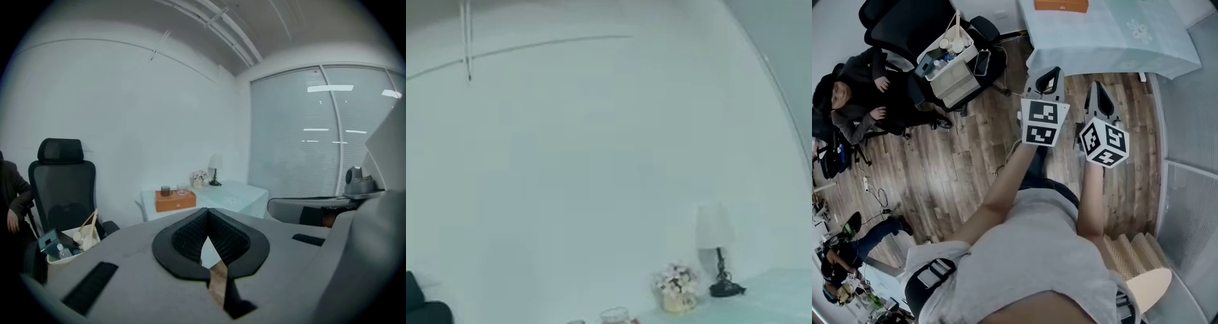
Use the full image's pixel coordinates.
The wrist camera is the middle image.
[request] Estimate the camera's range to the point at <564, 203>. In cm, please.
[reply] In this image, the depth of the point at <564, 203> is roughly 94 cm.
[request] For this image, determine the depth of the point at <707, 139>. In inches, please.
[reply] The camera sees the point at <707, 139> at a depth of 48 in.
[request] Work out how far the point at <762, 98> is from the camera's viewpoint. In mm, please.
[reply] The estimated depth of the point at <762, 98> from the camera is 1162 mm.
